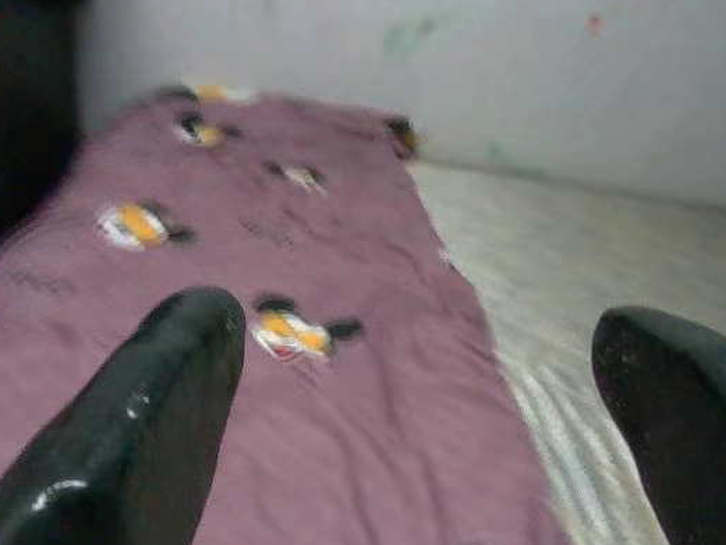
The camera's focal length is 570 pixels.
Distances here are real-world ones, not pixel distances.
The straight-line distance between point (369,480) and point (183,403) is 0.460 m.
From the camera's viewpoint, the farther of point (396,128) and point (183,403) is point (396,128).
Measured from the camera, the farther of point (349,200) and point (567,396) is point (349,200).
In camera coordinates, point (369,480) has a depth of 0.501 m.
